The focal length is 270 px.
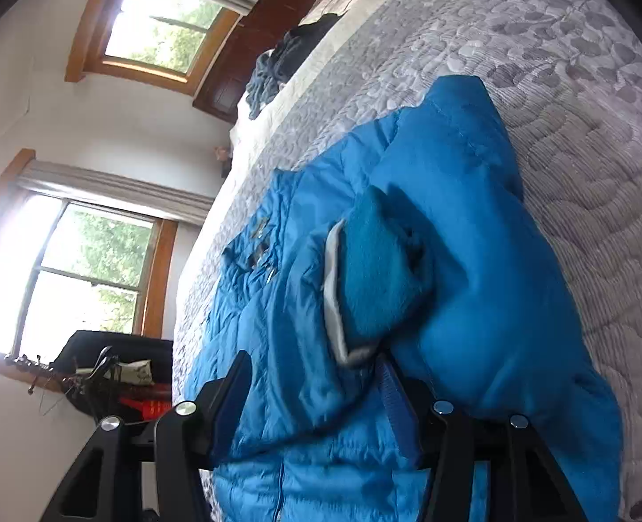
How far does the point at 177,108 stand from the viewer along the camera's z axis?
7.472 ft

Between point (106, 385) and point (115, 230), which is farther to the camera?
point (115, 230)

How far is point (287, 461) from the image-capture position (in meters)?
0.167

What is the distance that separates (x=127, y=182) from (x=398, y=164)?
239.5 centimetres

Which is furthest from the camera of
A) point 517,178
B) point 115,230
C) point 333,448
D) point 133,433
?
point 115,230

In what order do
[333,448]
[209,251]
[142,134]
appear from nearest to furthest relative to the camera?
[333,448], [209,251], [142,134]

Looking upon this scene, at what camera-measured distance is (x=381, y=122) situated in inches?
7.26

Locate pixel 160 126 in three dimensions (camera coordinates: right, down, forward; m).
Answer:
(-1.755, -1.549, 2.384)

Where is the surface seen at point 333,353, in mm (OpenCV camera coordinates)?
(6, 43, 122)

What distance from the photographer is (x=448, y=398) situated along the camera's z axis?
8.3 centimetres

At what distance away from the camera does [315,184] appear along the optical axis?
22.9 centimetres

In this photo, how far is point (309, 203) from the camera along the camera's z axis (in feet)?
0.749

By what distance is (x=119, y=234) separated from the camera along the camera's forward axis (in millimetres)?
1808

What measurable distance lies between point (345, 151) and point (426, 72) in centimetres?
10.2

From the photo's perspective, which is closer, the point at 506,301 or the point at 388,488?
the point at 506,301

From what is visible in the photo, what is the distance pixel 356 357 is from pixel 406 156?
0.320 ft

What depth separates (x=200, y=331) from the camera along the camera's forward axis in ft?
1.699

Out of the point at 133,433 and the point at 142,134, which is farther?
the point at 142,134

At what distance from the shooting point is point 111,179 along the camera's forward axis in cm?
167.7

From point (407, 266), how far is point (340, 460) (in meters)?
0.123

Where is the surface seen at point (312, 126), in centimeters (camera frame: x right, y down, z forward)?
(-0.9, -17.1, 31.5)

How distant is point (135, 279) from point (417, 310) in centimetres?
218.1
